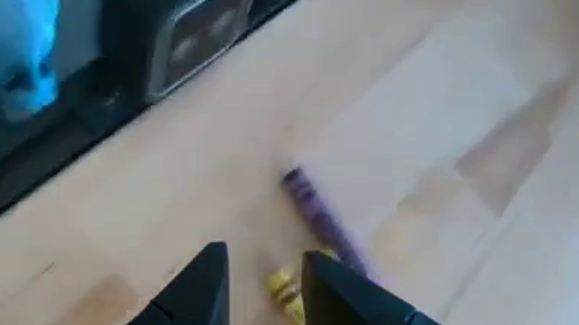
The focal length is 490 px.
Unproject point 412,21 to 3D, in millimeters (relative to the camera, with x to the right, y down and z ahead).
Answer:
(58, -68, 248)

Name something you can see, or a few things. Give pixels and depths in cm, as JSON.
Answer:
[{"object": "yellow crayon", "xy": [284, 298], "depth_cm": 17.4}, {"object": "purple crayon", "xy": [321, 221], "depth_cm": 19.0}]

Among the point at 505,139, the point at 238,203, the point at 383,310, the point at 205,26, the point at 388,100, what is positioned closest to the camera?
the point at 383,310

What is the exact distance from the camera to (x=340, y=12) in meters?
0.231

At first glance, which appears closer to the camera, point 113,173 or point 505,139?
point 113,173

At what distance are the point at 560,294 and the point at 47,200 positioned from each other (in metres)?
0.217

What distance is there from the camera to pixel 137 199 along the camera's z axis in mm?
165

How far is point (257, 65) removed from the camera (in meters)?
0.203

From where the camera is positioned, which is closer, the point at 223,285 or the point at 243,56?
the point at 223,285

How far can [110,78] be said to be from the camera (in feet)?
0.538

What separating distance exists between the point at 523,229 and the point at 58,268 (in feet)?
0.648

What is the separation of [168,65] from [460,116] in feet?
0.480

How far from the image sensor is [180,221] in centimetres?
16.9

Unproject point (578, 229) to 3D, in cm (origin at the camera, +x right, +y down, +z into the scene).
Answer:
(13.5, 3.2, 24.6)

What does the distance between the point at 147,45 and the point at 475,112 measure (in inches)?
6.58

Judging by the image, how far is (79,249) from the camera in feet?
0.498

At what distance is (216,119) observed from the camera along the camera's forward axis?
187 millimetres

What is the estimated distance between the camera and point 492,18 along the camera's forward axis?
0.892 ft
